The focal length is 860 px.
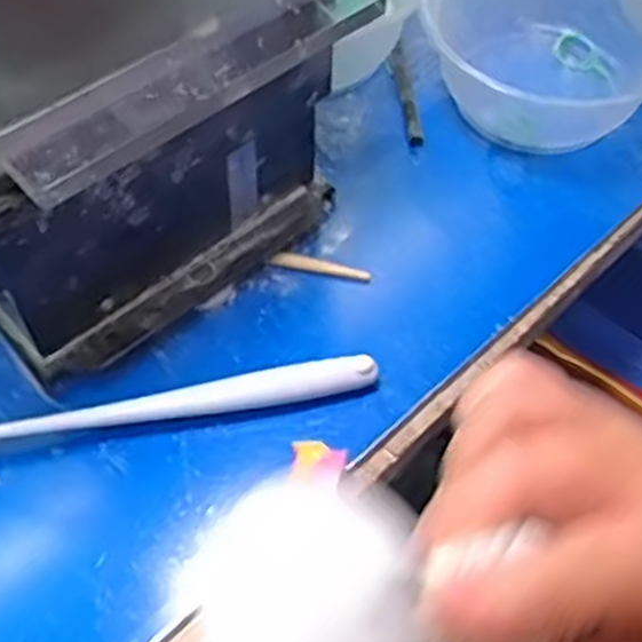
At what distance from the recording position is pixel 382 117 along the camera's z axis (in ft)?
1.485

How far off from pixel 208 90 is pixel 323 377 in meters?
0.145

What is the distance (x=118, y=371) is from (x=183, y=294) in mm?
42

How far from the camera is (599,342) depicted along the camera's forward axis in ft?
1.785

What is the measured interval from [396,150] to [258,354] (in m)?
0.138

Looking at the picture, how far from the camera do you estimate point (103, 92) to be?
0.830ft

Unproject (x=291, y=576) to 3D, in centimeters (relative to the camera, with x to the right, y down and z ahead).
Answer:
(-0.6, 5.0, 18.0)

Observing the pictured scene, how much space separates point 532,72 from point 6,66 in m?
0.307

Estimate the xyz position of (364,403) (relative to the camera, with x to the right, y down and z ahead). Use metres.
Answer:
(0.018, 0.034, 0.367)

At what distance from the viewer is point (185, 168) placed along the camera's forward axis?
0.331 metres

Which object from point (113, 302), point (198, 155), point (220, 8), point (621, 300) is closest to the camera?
point (220, 8)

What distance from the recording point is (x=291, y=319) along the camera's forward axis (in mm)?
388

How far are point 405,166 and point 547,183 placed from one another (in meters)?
0.073

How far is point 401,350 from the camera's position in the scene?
0.379 meters

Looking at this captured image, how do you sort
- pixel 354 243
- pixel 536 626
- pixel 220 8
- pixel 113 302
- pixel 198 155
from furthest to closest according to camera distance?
1. pixel 354 243
2. pixel 113 302
3. pixel 198 155
4. pixel 220 8
5. pixel 536 626

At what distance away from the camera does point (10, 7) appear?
27.3 centimetres

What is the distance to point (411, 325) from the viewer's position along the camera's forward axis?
38.6 centimetres

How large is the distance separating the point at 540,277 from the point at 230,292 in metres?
0.144

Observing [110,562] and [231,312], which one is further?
[231,312]

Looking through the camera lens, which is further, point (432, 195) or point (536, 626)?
point (432, 195)

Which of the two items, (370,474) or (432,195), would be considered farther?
(432,195)

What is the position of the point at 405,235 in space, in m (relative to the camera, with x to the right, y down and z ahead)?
(0.041, -0.042, 0.414)

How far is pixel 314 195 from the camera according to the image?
0.409m
